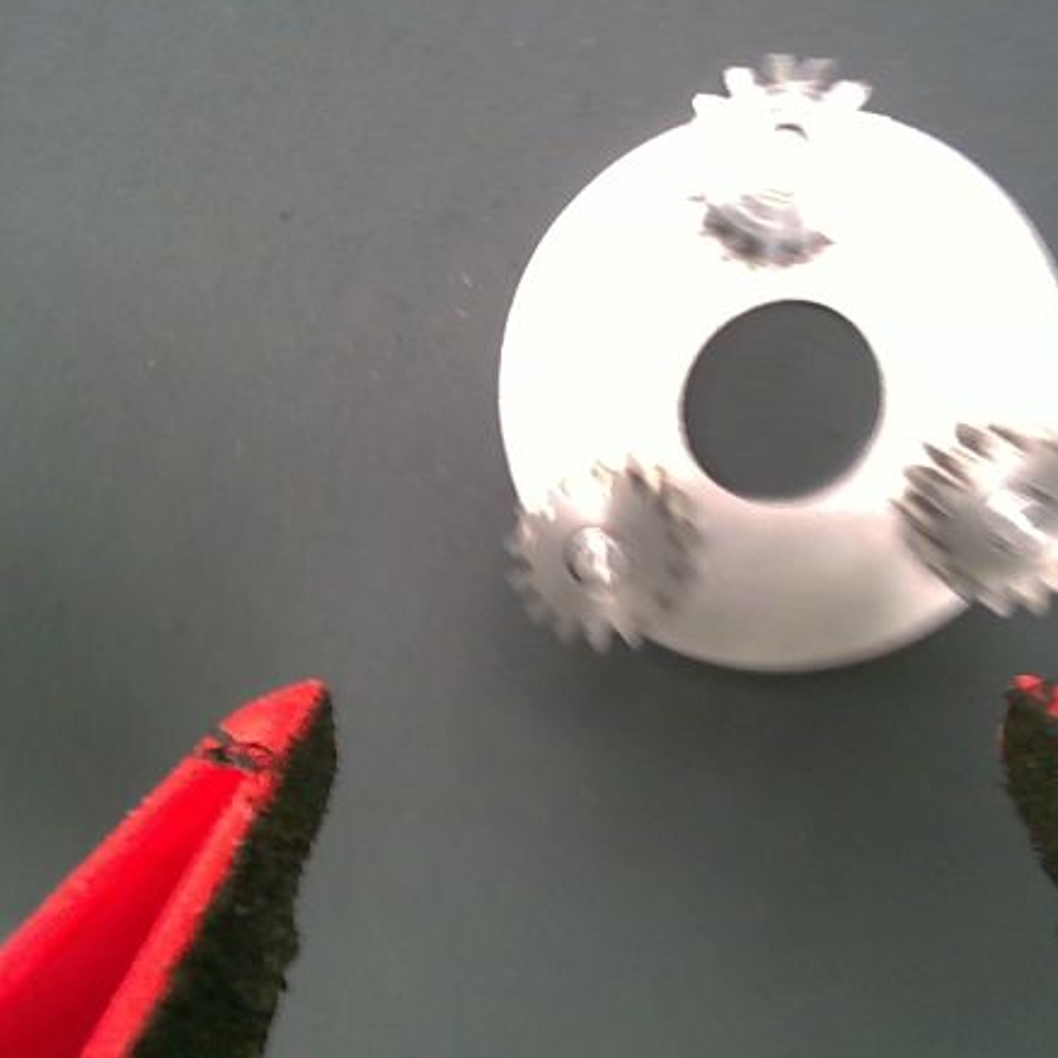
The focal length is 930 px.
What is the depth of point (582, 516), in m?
0.23
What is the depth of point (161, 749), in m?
0.26
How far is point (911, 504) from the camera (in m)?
0.22
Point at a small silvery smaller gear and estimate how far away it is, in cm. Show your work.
Location: (766, 131)
Edges: (739, 256), (791, 59)
Apparent size = sqrt((791 - 739)**2 + (256 - 59)**2) = 204 px
True size ~ 4.7 cm
Distance = focal length * true size / apparent size = 930 * 4.7 / 204 = 21.4 cm
